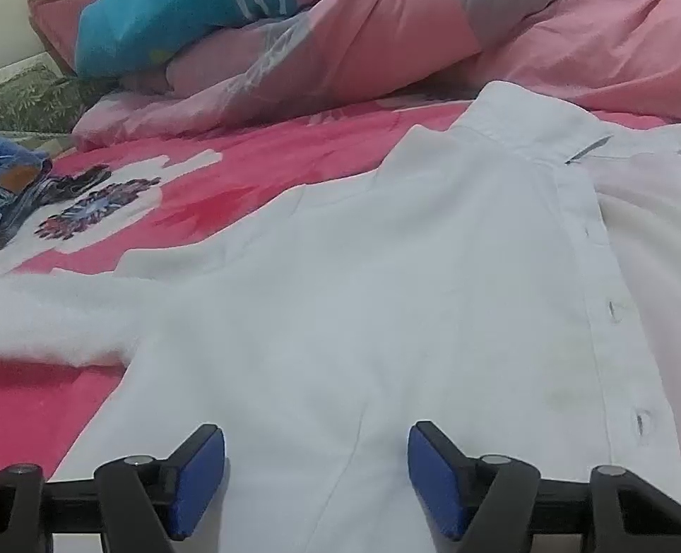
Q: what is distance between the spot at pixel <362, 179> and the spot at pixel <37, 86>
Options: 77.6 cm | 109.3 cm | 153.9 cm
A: 77.6 cm
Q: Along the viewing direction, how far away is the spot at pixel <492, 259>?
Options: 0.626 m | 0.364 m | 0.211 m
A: 0.211 m
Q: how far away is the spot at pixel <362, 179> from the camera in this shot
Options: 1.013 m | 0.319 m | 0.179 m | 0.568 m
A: 0.319 m
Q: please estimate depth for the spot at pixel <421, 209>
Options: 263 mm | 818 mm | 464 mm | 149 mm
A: 263 mm
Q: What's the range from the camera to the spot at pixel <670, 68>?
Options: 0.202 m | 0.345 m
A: 0.345 m
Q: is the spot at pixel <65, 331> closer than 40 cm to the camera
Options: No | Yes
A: Yes
